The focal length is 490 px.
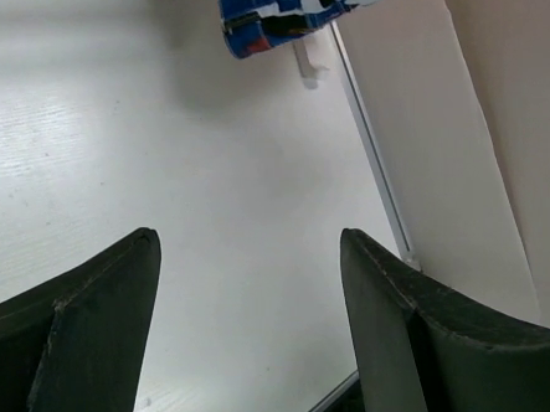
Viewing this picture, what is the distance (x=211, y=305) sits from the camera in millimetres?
533

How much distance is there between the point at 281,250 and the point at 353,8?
12.04 inches

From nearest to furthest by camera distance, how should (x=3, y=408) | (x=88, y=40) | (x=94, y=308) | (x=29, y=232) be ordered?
1. (x=3, y=408)
2. (x=94, y=308)
3. (x=29, y=232)
4. (x=88, y=40)

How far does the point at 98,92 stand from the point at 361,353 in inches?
17.60

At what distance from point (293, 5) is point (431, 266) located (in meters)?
0.581

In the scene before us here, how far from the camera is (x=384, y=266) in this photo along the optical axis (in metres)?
0.108

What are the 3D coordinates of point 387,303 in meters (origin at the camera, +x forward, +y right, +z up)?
(0.091, 0.021, -0.018)

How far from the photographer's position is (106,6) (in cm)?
50.9

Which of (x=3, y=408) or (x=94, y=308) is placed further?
(x=94, y=308)

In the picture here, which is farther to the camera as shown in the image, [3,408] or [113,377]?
[113,377]

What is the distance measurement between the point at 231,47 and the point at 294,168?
0.724ft

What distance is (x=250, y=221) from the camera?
0.589 metres

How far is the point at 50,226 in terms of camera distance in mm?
435

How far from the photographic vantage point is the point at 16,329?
2.86 inches

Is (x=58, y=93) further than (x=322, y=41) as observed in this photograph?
No

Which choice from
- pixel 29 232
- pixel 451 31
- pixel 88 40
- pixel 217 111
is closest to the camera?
pixel 29 232

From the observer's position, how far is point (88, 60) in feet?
1.595

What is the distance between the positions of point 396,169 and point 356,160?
11.6cm

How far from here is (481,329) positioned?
72mm

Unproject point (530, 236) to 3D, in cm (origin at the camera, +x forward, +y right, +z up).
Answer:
(77.3, 40.5, -4.8)

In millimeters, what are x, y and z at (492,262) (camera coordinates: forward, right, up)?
(801, 355, -92)

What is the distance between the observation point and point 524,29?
706 mm

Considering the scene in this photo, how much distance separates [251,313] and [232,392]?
8.7 cm
